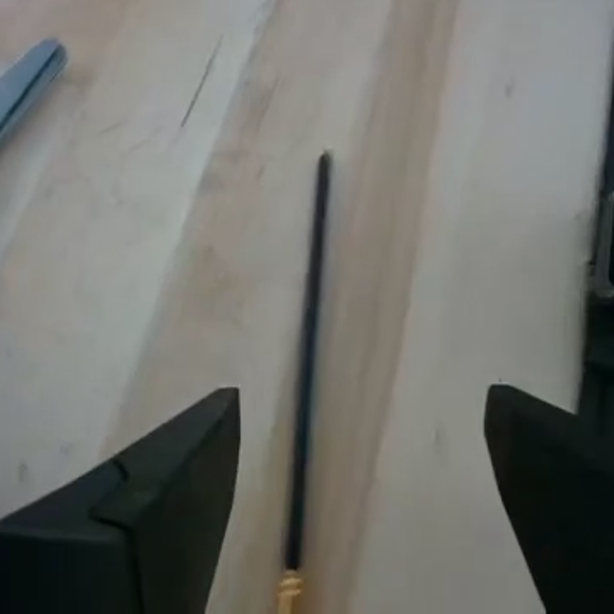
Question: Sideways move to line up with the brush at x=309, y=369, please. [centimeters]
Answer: left by 1.2cm

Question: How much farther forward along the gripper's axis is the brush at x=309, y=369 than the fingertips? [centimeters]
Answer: 5.8cm

